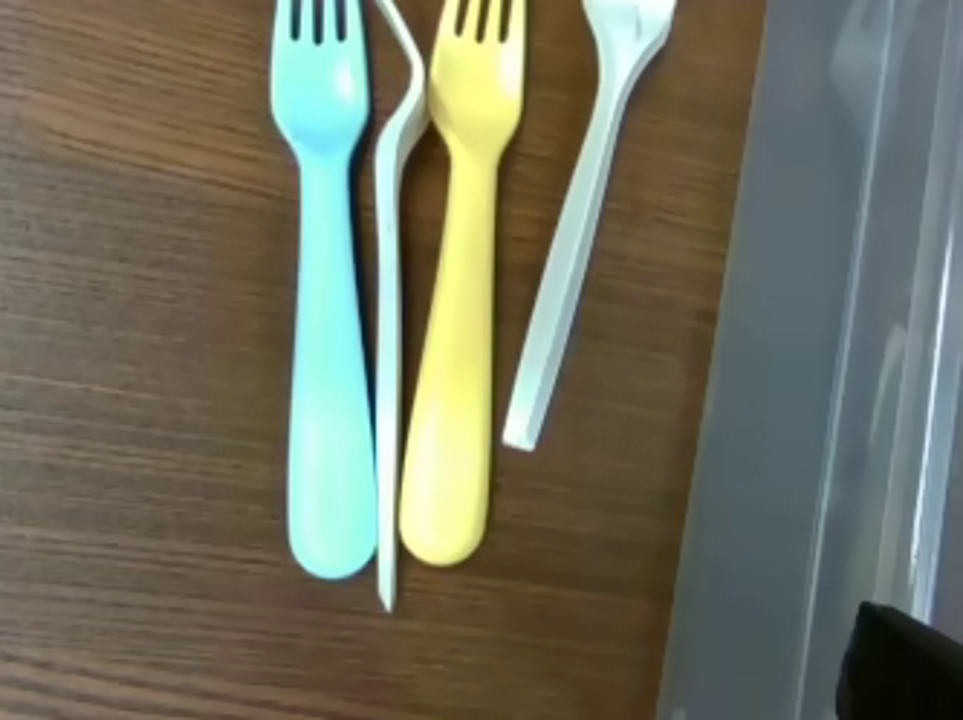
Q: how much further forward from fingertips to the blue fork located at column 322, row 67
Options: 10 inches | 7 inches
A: 7 inches
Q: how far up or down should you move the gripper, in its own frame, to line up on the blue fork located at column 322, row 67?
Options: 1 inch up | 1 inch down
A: 1 inch up
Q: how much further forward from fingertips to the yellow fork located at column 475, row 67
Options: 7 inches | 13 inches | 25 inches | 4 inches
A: 7 inches
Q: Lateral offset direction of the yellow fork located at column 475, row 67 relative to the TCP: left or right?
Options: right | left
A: right
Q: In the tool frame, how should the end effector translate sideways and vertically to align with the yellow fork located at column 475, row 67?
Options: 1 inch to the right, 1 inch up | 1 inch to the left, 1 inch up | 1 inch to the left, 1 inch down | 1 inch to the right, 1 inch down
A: 1 inch to the right, 1 inch up
